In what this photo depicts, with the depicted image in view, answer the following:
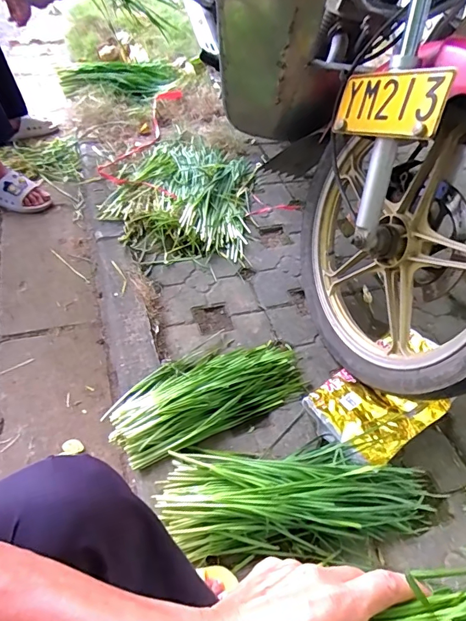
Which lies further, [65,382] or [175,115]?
[175,115]

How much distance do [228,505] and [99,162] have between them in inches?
42.49

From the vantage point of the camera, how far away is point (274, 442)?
803mm

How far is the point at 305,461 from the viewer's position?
2.482 ft

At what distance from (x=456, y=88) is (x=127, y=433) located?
736 millimetres

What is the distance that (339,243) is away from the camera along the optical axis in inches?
47.82

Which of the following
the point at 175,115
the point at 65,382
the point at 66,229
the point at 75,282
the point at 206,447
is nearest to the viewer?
the point at 206,447

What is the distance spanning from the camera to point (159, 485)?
2.351 ft

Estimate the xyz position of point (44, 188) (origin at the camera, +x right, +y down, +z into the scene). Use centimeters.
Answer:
(-57.0, -37.1, 128.1)

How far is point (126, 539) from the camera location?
322 mm

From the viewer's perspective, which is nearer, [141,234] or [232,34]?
[232,34]

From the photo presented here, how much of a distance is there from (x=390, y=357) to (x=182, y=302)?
0.478 metres

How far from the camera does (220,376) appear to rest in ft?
2.724

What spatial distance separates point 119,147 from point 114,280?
0.535m

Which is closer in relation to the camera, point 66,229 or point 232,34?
point 232,34

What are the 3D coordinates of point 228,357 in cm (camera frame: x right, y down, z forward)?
(-1.0, 10.0, 89.6)

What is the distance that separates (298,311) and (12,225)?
33.10 inches

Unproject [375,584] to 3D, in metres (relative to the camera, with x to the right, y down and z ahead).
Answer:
(0.079, 0.153, 0.236)

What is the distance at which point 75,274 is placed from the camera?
43.48 inches

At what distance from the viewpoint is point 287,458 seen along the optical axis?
76.8 cm

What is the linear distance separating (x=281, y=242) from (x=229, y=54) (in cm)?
50.4

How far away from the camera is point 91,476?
32.1cm

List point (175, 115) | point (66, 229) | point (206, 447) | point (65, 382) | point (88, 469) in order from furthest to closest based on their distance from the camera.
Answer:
point (175, 115)
point (66, 229)
point (65, 382)
point (206, 447)
point (88, 469)
